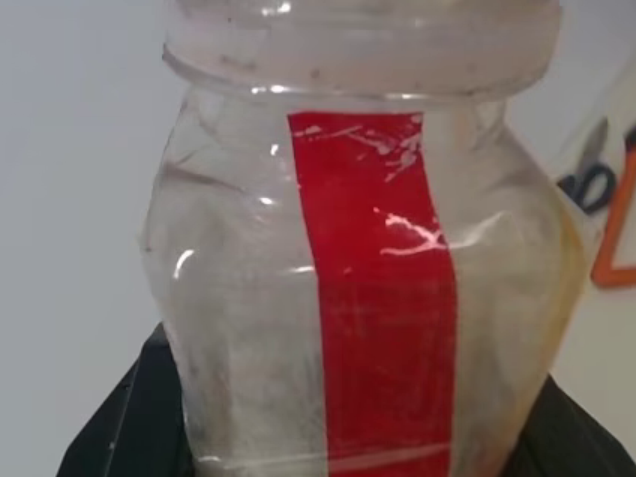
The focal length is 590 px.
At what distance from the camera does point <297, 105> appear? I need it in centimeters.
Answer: 6.4
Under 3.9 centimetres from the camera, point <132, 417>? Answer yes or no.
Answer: No.
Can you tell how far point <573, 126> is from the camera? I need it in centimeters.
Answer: 57.5
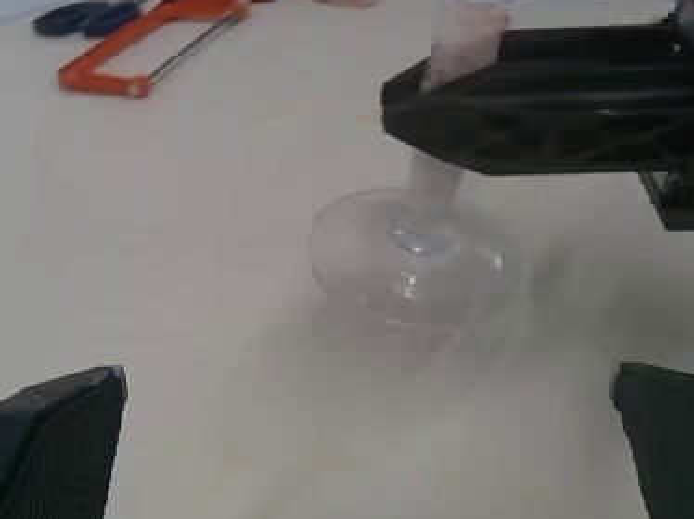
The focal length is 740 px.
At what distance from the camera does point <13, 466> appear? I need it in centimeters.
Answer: 6.6
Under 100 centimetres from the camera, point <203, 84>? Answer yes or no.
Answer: Yes.
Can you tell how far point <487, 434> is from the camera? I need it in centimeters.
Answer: 22.1
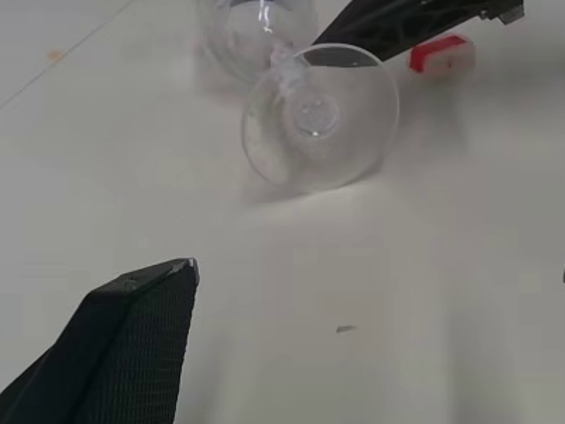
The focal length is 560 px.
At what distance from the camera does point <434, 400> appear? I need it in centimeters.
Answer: 16.6
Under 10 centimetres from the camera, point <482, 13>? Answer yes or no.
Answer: No.
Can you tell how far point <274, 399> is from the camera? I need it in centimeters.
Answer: 17.1
